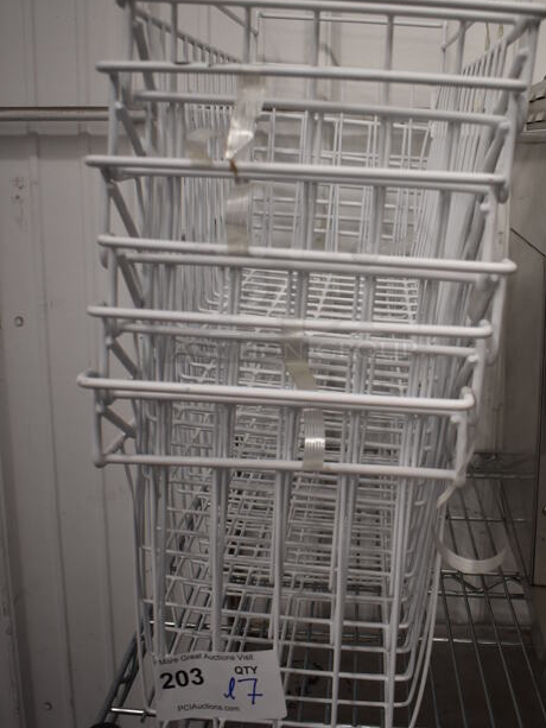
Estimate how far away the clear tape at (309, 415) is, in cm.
54.1
